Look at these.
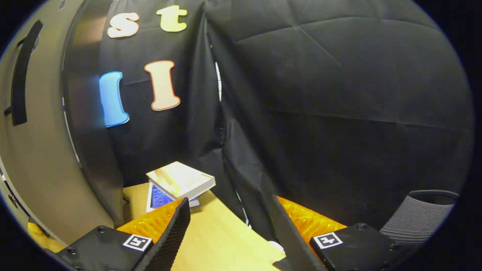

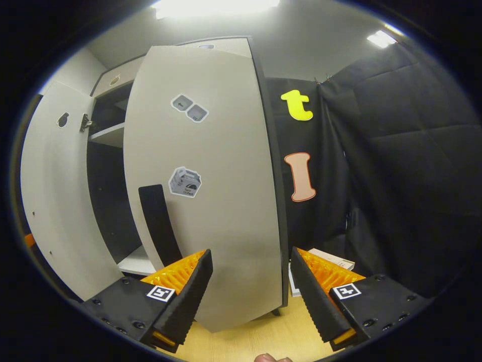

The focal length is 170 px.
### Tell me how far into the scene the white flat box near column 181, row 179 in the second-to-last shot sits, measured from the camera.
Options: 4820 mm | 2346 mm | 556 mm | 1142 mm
556 mm

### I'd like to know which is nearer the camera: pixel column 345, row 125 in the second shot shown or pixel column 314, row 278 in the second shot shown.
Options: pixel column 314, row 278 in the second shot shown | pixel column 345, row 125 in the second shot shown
pixel column 314, row 278 in the second shot shown

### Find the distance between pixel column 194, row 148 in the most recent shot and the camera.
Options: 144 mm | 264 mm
264 mm

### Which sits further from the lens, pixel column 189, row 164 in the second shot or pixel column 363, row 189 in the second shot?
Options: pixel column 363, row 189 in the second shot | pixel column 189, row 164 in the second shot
pixel column 363, row 189 in the second shot

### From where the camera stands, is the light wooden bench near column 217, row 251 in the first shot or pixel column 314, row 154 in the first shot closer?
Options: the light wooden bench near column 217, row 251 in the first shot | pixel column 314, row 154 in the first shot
the light wooden bench near column 217, row 251 in the first shot

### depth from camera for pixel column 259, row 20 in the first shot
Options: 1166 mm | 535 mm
535 mm

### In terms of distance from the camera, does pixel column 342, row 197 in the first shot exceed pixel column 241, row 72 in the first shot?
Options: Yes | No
No

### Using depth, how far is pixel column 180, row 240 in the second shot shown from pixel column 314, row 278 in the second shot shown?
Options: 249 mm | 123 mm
249 mm

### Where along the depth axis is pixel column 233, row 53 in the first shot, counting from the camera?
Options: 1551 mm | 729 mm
729 mm

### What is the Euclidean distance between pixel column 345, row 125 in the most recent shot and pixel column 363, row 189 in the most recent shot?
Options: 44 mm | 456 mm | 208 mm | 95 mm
456 mm

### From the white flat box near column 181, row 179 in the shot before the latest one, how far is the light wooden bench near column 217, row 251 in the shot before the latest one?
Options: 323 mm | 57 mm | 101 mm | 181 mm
323 mm

